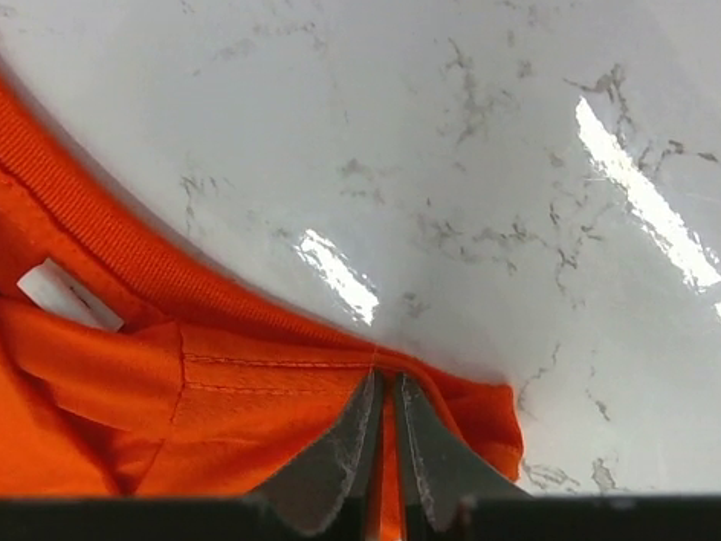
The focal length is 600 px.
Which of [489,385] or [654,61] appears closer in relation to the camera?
[654,61]

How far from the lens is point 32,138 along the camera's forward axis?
0.467 feet

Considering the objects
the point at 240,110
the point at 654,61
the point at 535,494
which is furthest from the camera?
the point at 240,110

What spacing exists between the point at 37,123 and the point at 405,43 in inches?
3.42

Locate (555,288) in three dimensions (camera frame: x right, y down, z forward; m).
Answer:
(0.045, 0.004, 0.134)

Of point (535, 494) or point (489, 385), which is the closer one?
point (535, 494)

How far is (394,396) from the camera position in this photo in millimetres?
137

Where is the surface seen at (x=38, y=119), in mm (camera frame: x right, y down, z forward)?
(-74, -35, 145)

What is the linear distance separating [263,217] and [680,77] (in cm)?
9.3

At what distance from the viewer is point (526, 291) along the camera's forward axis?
5.33 inches

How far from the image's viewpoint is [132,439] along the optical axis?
0.537 feet

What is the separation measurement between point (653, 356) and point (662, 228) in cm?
3.2

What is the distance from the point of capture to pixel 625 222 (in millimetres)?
125

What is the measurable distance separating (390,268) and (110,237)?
6.8 centimetres

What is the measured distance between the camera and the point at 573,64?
4.58 inches

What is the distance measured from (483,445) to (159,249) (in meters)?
0.092

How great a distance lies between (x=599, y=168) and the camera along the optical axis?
0.401 ft

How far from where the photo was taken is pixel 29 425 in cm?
16.2

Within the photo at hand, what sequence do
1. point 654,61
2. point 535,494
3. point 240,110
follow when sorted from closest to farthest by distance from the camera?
point 535,494 → point 654,61 → point 240,110

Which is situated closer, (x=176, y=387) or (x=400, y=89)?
(x=400, y=89)

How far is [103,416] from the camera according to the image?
159 mm

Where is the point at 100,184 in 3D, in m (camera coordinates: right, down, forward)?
(-0.061, -0.020, 0.146)

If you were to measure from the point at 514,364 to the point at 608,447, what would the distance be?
34mm
